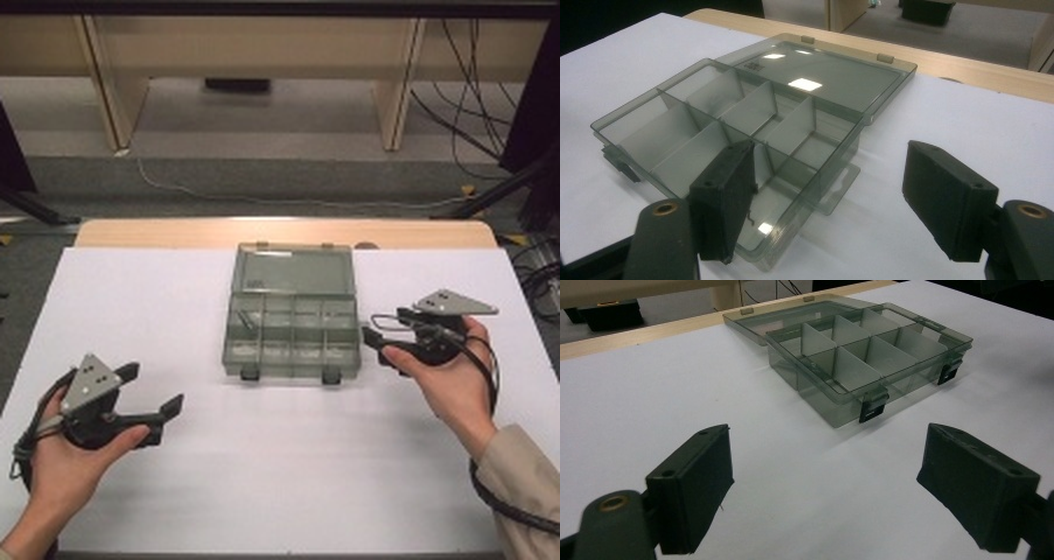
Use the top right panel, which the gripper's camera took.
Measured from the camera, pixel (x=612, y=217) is twenty centimetres away.
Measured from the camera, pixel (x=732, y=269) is seventeen centimetres away.
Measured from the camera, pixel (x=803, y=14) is two hundred eleven centimetres away.
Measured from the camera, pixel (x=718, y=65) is twenty-eight centimetres away.
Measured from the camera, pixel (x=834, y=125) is twenty-three centimetres away.
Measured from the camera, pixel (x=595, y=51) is forty-one centimetres away.
